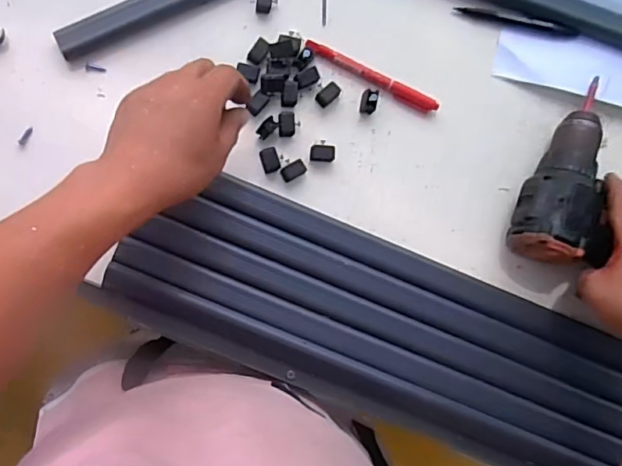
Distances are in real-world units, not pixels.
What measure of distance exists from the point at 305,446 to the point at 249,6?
0.391m

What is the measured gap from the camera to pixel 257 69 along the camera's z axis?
500 mm

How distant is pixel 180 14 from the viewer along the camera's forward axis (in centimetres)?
49.5

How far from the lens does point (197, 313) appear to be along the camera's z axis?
49.1 centimetres

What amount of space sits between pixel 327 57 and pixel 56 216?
11.81 inches

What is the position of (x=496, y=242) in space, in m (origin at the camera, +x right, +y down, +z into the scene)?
(0.176, 0.009, 0.552)

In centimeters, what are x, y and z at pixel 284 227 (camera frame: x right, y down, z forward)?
(-2.9, -0.5, 51.2)

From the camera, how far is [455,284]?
1.775 ft

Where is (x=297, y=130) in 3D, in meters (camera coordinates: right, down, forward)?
(-0.016, -0.097, 0.510)

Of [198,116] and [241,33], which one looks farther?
[241,33]

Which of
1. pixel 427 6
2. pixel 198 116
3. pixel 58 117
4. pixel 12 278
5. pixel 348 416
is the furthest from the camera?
pixel 348 416

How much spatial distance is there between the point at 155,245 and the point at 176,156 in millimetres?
138

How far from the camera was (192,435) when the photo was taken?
13.67 inches

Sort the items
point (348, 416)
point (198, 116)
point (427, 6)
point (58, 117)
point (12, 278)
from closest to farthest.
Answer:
point (12, 278) → point (198, 116) → point (58, 117) → point (427, 6) → point (348, 416)

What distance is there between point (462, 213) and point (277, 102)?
210mm

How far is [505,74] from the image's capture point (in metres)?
0.562

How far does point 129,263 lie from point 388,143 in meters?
0.272

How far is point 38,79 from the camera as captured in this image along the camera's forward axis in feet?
1.539

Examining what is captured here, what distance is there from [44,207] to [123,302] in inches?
6.32

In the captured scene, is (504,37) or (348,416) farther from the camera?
(348,416)

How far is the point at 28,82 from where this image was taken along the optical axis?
467 mm

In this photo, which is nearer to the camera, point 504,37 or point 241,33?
point 241,33

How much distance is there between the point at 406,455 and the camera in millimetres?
1562
